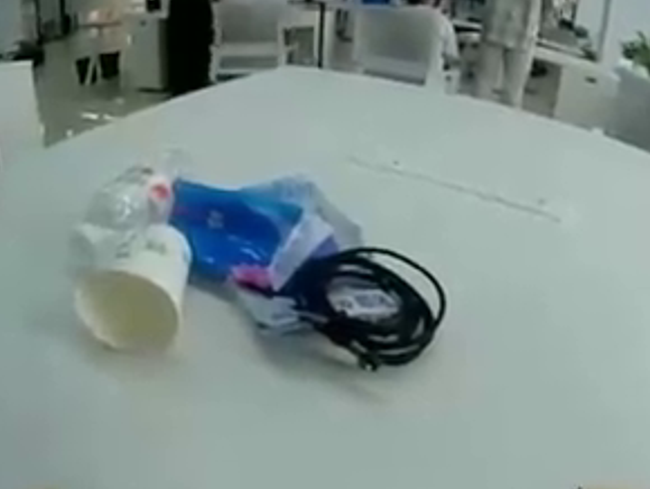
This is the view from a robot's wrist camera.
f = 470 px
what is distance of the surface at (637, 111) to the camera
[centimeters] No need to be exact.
145
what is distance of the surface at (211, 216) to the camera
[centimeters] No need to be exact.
40
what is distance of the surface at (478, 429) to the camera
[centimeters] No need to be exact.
26
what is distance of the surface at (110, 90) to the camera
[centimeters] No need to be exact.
432
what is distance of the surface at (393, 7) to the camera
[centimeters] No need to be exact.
240
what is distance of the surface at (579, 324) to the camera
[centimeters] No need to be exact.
35
